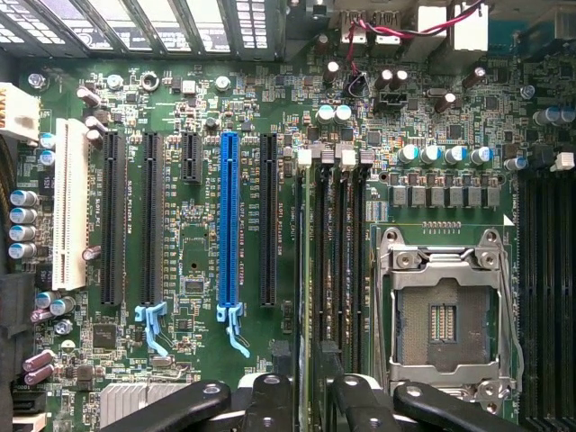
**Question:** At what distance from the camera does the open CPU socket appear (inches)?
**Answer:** 7.7

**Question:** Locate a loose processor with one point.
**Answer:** No loose processor in this image.

